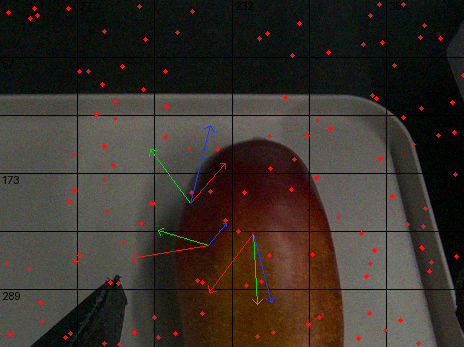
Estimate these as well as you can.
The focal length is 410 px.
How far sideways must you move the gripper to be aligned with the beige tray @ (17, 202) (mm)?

121 millimetres left.

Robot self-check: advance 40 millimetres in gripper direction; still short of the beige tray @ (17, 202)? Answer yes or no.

Yes.

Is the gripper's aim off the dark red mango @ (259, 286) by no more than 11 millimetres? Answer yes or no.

No.

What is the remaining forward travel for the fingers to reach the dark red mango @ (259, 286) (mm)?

21 millimetres.

